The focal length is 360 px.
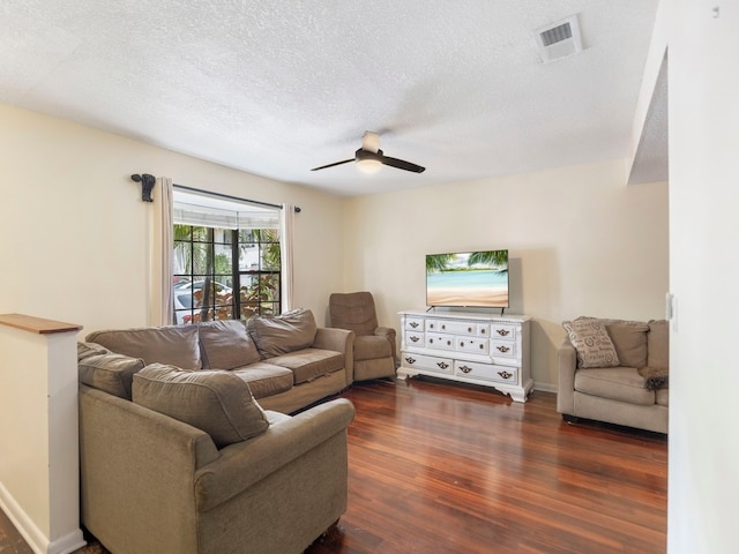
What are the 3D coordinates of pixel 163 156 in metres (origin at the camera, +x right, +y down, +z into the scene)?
(-1.92, -1.13, 3.31)

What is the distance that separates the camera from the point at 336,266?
5387 millimetres

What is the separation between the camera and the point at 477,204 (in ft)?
14.7

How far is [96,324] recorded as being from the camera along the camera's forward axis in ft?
9.37

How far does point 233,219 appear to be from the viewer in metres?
4.20

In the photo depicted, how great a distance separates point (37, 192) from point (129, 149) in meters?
0.78

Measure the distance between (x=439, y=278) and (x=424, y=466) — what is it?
8.10ft

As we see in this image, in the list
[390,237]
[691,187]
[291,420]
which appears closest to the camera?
[691,187]

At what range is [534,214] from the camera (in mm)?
4121

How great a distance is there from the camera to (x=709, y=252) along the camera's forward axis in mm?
848

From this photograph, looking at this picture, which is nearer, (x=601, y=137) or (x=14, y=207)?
(x=14, y=207)

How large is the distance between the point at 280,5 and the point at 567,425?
3.64 meters

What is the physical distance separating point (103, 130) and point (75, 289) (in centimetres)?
129

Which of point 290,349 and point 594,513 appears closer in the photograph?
point 594,513

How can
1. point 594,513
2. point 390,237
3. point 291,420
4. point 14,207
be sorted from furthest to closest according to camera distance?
point 390,237
point 14,207
point 594,513
point 291,420

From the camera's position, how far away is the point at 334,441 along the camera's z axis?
1.79m

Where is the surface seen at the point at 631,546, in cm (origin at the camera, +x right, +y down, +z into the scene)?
(127, 131, 173)

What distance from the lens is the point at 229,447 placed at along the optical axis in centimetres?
139

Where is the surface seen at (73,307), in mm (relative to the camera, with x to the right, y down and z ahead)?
(-2279, 235, 2732)

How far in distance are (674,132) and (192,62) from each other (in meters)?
2.28

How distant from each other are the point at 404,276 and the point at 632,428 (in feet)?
9.70

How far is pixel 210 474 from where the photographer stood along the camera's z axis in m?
1.23

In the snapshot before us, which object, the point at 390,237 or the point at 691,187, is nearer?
the point at 691,187
